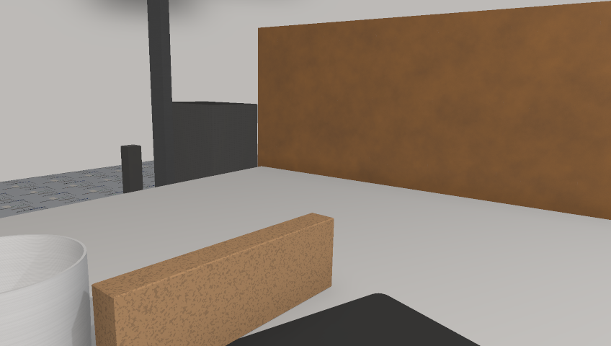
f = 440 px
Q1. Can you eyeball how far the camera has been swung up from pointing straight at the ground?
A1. roughly 79 degrees

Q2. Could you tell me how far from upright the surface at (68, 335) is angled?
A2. roughly 2 degrees

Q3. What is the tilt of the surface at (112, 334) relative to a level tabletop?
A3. roughly 90 degrees

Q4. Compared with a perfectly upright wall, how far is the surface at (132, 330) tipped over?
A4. roughly 0 degrees

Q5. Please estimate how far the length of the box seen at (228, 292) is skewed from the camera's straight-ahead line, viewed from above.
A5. roughly 39 degrees

